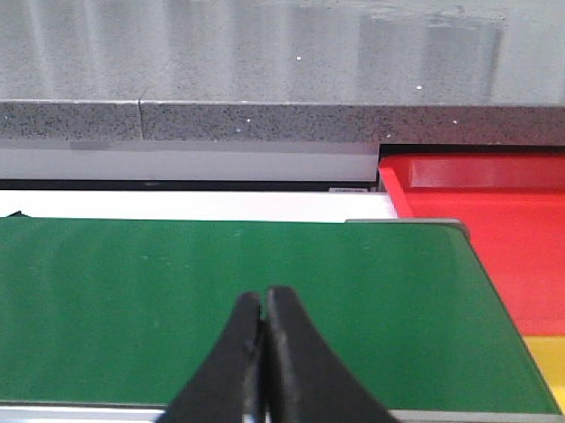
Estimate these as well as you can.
1. is pixel column 525, row 116 further away than 70 cm from cam
True or false?
false
2. Would you say pixel column 502, row 405 sits under 60 cm away from the camera? True or false?
true
3. I want to know how far pixel column 444, row 114 is from the camera. In centimeters, please. Number only.
49.8
4. Now find how far pixel column 525, row 116 is from pixel column 122, row 242. In centimeters, please. Number only.
36.5
5. How much distance separates the camera from pixel column 39, row 173? In centimeters, please. Number only.
54.2
6. Could you check which is nearer to the camera, pixel column 122, row 242 or pixel column 436, row 417?
pixel column 436, row 417
7. How far back from the lens is pixel column 329, row 109? In centimeters, please. Number only.
49.6
